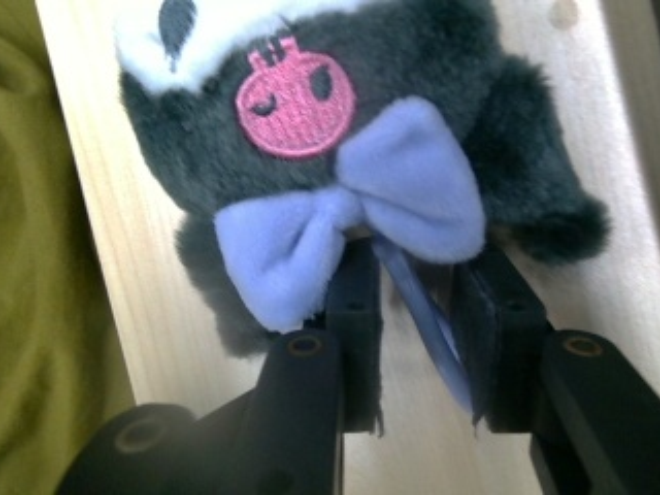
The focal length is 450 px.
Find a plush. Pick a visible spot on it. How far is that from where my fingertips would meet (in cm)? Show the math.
Where the fingertips would meet: at (412, 273), depth ≈ 11.2 cm
Plush: at (337, 116), depth ≈ 7.8 cm
Ahead = object depth − fingertip depth = 7.8 − 11.2 = -3.4 cm
Right of the fingertips ≈ -1.6 cm
Down from the fingertips ≈ -2.9 cm
Straight-line distance = √(ahead² + right² + down²) = √((-3.4)² + (-1.6)² + (-2.9)²) = 4.7 cm
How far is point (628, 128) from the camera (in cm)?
9.5
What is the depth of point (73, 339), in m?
0.203
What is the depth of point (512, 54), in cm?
10.1
